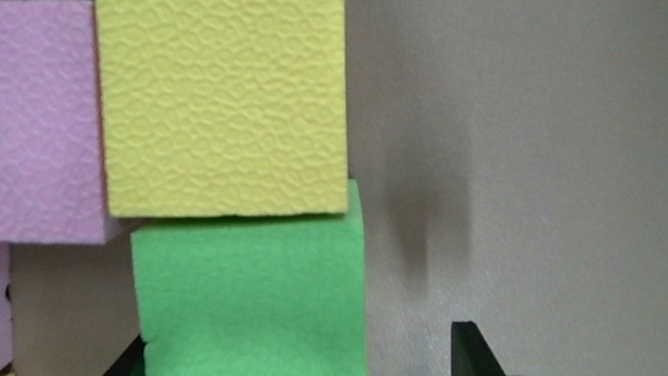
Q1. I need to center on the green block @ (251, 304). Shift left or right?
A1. I'd say left.

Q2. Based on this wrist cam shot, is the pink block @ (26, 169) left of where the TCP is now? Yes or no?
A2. yes

